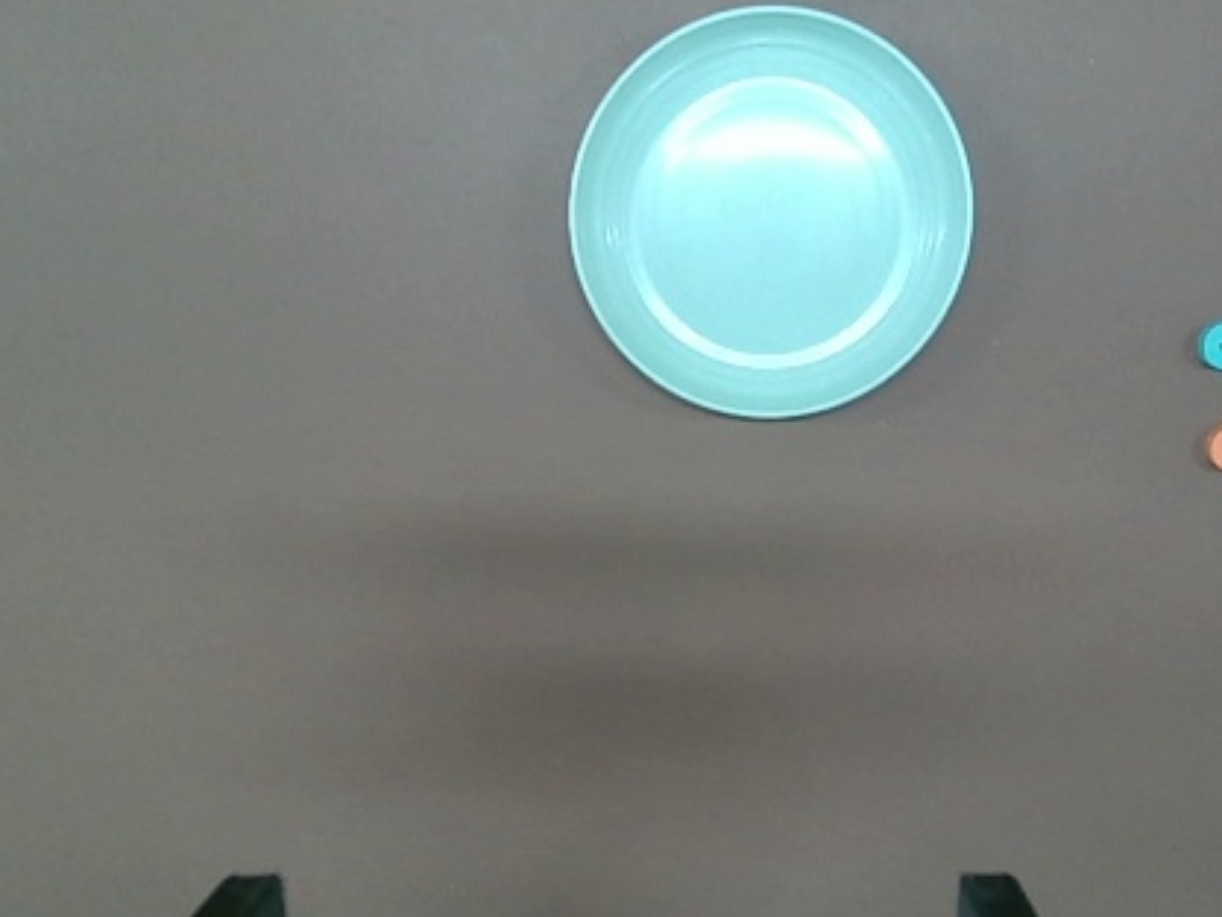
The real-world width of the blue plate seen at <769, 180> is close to 0.19 m.
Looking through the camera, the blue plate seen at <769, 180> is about 0.57 m away.
